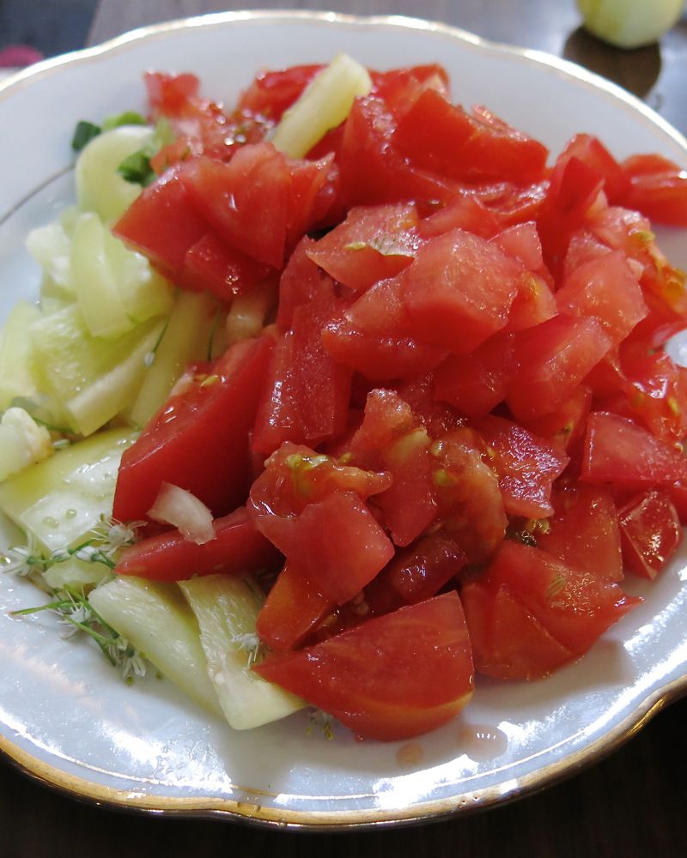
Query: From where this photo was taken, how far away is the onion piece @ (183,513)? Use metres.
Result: about 0.268 metres
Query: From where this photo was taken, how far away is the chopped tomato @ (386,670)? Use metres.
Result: about 0.241 metres
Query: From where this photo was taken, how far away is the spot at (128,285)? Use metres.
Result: about 0.311 metres
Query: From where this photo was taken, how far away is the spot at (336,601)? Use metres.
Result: about 0.251 metres
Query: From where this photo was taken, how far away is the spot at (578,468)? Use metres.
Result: about 0.274 metres
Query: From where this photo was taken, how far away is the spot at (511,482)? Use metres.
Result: about 0.256 metres
